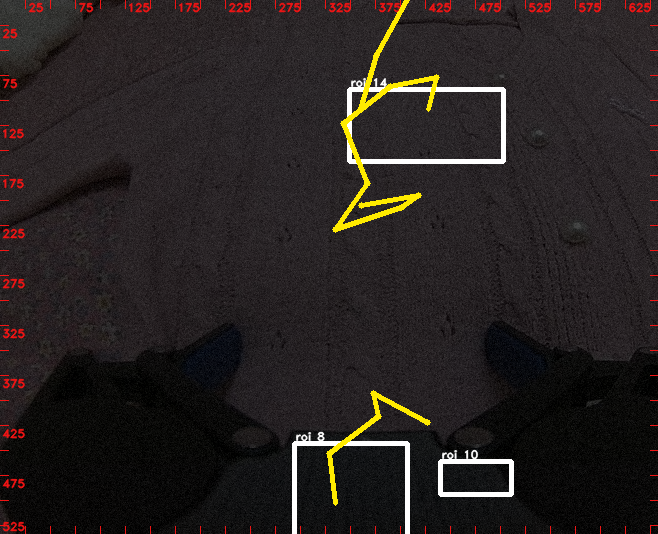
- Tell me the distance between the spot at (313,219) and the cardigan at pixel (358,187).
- 2.9 centimetres.
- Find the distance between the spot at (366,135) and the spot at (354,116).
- 2.0 centimetres.
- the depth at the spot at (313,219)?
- 17.9 centimetres.
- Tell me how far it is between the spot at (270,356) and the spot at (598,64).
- 37.2 centimetres.
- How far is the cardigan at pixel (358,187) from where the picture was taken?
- 18.8 centimetres.
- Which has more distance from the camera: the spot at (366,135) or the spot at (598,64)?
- The spot at (598,64).
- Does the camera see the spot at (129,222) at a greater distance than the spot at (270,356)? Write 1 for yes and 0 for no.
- 1
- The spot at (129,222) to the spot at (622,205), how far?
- 27.2 centimetres.
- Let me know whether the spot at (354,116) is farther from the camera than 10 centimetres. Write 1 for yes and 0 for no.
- 1
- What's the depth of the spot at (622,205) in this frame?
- 16.8 centimetres.
